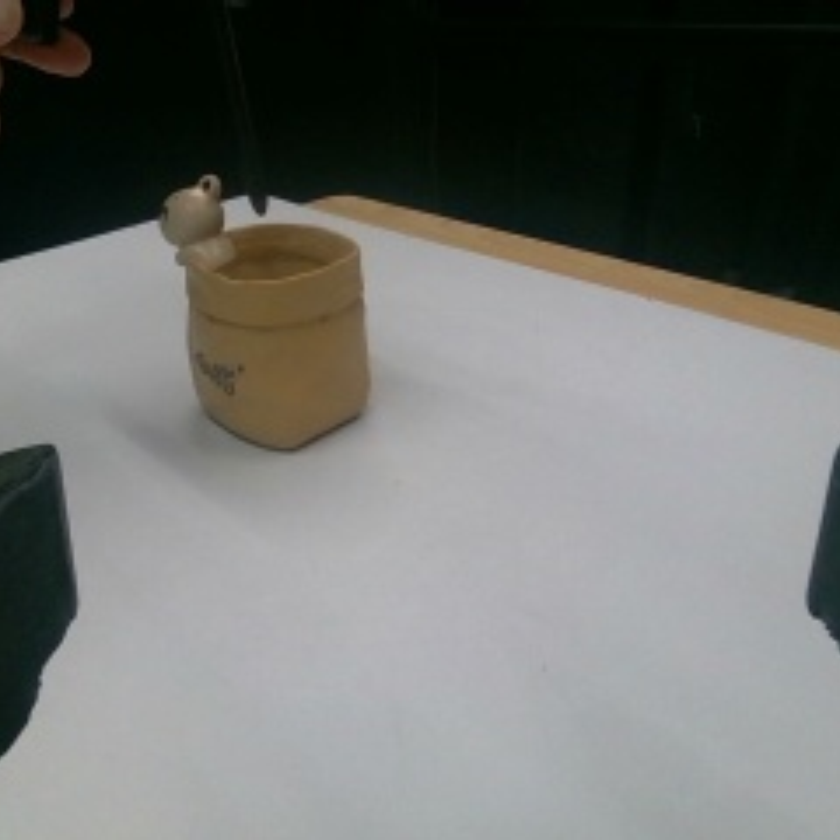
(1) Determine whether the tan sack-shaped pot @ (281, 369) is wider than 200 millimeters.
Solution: nope
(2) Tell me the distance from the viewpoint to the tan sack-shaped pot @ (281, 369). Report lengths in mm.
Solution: 309 millimeters
